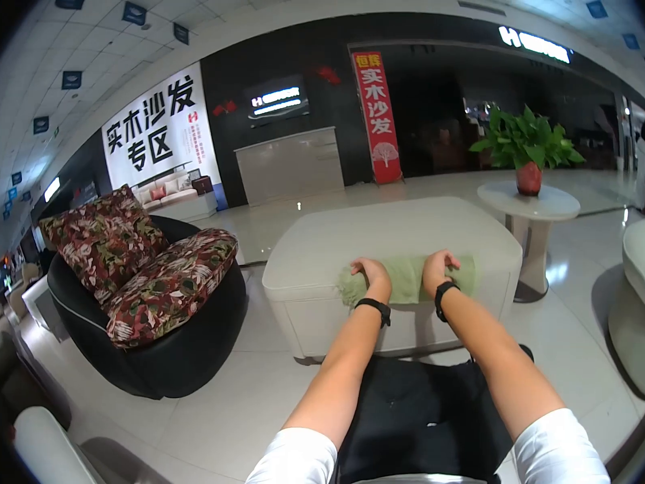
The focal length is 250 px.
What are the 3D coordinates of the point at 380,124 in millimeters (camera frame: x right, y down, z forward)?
(874, -1793, 3401)

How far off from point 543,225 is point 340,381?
3.868 feet

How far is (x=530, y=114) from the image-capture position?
0.68 metres

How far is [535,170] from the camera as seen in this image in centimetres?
76.6

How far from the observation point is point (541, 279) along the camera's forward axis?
2.736ft

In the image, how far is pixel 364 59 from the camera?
3.09 meters

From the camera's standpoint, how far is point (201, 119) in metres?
4.08

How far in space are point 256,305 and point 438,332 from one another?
97.2 centimetres

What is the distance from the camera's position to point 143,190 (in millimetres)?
5102

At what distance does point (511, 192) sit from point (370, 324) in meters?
1.00

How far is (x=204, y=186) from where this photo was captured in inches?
172.32

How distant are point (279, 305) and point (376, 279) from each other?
0.33 metres

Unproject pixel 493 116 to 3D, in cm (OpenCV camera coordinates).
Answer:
(82.9, -61.4, 87.7)

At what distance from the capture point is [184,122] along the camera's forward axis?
4.01 meters

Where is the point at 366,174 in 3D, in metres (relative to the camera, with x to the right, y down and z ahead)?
(0.665, -1.023, 3.596)

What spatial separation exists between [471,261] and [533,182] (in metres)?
0.67

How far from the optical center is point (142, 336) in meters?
0.63
